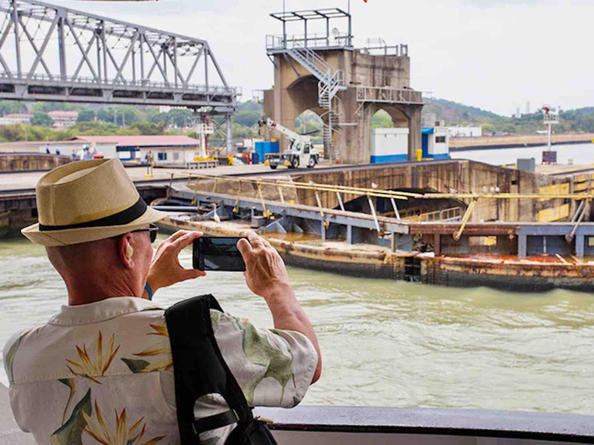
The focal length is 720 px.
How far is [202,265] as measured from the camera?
76.3 inches

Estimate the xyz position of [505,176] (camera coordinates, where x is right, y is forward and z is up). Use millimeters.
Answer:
(10586, 36324, 2316)

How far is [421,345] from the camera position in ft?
33.6

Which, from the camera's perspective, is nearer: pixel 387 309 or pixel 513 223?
pixel 387 309

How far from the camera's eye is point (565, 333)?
10.8m

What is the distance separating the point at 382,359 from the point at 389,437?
7.26m

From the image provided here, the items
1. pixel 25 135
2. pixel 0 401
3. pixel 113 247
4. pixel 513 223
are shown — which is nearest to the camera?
pixel 113 247

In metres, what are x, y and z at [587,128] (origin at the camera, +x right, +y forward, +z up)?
(26.93, 66.39, 8.75)

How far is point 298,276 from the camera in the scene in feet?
47.6

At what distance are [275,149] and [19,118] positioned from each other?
49184 millimetres

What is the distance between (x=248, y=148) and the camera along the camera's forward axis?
168 feet

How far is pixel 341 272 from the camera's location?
14592 millimetres

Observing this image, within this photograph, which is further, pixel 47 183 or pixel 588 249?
pixel 588 249

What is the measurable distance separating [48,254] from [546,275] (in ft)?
40.9

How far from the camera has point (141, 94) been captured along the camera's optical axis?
143ft

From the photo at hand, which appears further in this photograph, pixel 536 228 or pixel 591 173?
pixel 591 173

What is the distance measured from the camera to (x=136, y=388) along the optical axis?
58.2 inches

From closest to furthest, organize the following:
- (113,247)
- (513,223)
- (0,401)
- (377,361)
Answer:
1. (113,247)
2. (0,401)
3. (377,361)
4. (513,223)

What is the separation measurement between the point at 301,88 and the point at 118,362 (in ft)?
131

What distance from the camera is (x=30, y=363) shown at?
1.58m

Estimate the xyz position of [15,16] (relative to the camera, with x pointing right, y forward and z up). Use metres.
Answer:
(-16.29, 41.47, 11.89)

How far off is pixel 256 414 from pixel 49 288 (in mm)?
11819

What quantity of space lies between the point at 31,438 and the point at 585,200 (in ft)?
48.1
